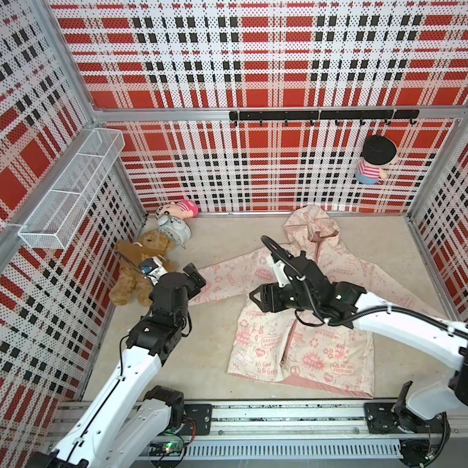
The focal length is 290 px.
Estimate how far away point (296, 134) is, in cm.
99.6
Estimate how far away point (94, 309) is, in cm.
93.9
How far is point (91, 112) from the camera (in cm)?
88.6
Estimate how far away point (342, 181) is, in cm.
118.2
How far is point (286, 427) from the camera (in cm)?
74.2
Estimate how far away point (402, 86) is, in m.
0.867
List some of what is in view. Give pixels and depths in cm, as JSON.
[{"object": "white wire mesh basket", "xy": [49, 225], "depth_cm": 69.3}, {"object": "pink plush doll", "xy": [183, 209], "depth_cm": 117.7}, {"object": "black-haired striped doll", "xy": [378, 151], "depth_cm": 94.2}]
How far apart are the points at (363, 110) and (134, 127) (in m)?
0.754
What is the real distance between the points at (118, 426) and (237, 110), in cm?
84.5
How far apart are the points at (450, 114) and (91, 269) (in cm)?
125.6
